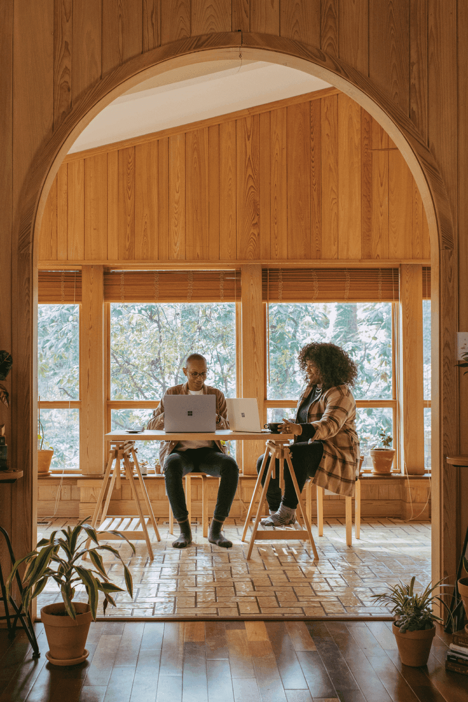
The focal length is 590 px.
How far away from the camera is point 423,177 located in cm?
287

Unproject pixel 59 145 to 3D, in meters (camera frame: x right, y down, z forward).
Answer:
(-0.82, -0.97, 2.79)

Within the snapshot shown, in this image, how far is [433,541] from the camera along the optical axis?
9.39 feet

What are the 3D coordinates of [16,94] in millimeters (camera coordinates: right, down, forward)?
(-1028, -1213, 2799)

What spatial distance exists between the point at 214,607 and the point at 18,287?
1.82m

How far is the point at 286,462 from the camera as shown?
3.92 m

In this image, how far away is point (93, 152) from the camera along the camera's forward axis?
16.0 ft

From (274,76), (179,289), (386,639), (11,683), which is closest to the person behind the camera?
(11,683)

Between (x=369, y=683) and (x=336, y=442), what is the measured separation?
2.11m

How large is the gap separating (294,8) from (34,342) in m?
2.03

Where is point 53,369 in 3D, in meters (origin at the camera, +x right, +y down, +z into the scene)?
(-1.53, 0.15, 5.01)

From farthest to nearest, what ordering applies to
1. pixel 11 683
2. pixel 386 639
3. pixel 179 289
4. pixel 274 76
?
pixel 179 289 > pixel 274 76 > pixel 386 639 > pixel 11 683

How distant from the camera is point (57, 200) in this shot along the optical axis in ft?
16.0

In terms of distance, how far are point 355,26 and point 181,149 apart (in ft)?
7.47

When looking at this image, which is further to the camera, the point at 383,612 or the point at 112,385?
the point at 112,385

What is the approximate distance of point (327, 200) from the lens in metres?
4.91

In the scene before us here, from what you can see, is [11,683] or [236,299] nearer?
[11,683]

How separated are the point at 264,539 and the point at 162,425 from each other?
1120 mm

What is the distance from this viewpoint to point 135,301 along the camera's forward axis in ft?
16.6

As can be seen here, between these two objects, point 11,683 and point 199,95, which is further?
point 199,95

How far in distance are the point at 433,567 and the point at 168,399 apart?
6.16 ft

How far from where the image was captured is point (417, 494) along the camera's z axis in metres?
4.92

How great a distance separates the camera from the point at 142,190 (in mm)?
4879
